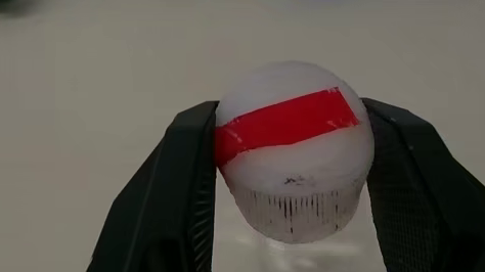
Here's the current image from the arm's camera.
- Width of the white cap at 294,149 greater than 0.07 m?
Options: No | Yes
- No
